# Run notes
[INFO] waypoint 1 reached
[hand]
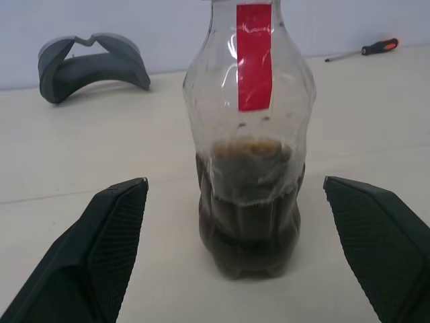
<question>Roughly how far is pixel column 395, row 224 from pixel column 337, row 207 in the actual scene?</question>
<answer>Approximately 3.1 centimeters</answer>
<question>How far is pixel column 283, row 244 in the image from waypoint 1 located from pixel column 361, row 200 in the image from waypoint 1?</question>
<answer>Approximately 6.9 centimeters</answer>
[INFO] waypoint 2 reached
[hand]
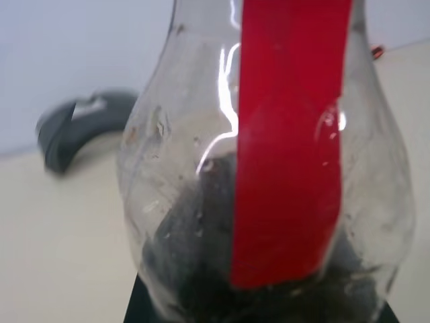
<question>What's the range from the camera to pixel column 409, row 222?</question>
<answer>Approximately 16.3 centimeters</answer>
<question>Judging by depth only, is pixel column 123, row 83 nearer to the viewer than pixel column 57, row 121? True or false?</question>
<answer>False</answer>
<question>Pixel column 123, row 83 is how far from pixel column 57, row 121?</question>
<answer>Approximately 15.6 centimeters</answer>
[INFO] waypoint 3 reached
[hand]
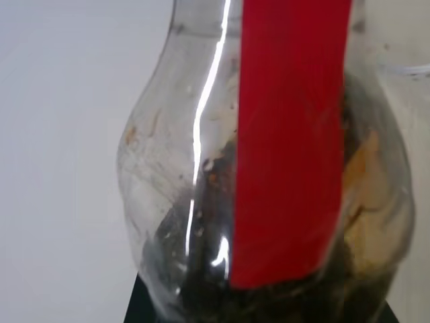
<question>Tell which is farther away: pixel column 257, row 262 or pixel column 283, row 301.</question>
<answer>Pixel column 257, row 262</answer>
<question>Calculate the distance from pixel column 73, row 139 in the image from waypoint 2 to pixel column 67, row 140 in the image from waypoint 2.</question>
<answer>Approximately 1.0 centimeters</answer>
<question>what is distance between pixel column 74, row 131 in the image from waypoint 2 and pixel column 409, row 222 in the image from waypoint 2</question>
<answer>Approximately 41.7 centimeters</answer>
